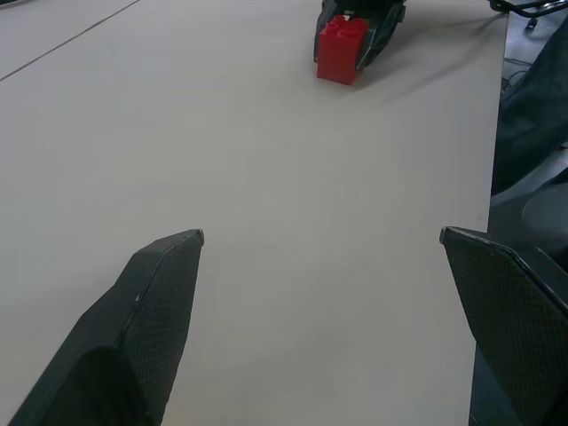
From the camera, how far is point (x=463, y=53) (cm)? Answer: 29.6 cm
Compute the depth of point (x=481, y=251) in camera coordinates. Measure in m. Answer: 0.083 m
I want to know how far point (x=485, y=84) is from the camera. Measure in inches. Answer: 10.5 in
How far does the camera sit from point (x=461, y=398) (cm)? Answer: 12.2 cm
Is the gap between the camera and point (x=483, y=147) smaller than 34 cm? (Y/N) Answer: Y
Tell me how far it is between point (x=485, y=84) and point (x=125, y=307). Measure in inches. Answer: 11.8 in
